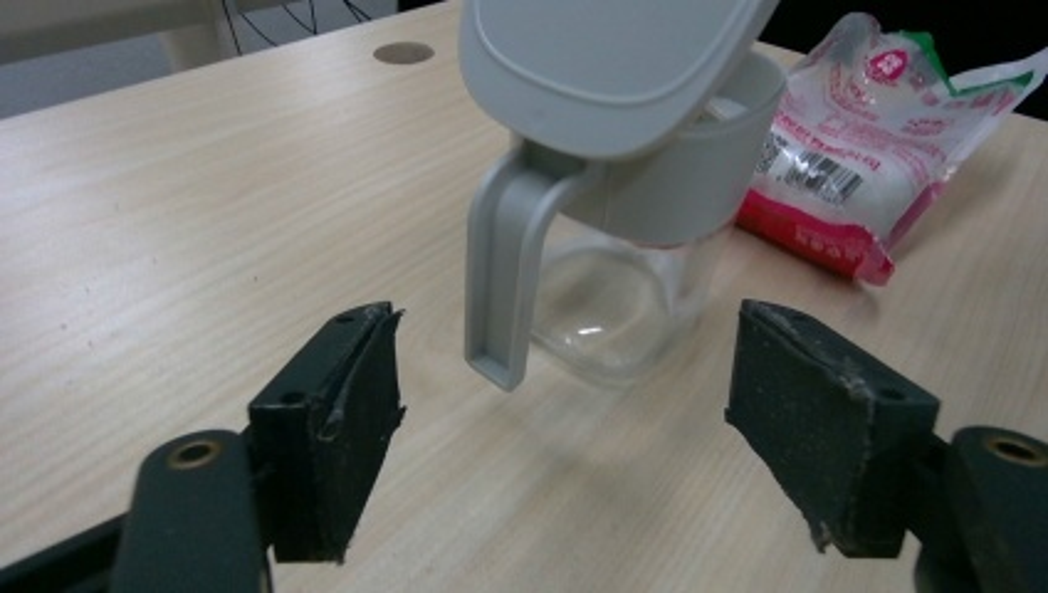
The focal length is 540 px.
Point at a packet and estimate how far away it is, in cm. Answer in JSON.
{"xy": [883, 122], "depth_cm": 28.8}
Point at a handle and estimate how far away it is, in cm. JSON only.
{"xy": [540, 179], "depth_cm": 13.9}
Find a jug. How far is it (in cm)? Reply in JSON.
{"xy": [601, 80], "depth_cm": 11.7}
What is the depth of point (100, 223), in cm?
26.3
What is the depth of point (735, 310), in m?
0.237
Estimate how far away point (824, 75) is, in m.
0.292
